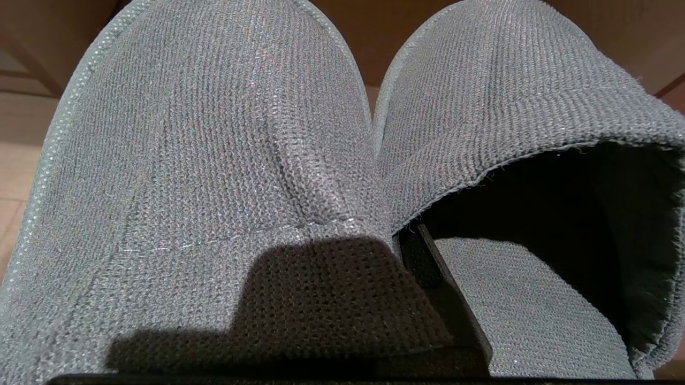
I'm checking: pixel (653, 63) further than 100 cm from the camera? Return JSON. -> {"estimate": false}
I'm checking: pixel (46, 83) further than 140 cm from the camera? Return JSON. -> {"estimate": false}
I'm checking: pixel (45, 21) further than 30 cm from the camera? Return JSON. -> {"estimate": true}
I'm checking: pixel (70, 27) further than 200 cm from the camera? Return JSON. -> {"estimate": false}
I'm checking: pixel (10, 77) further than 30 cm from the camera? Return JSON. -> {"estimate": true}
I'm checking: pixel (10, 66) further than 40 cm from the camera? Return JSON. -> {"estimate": true}
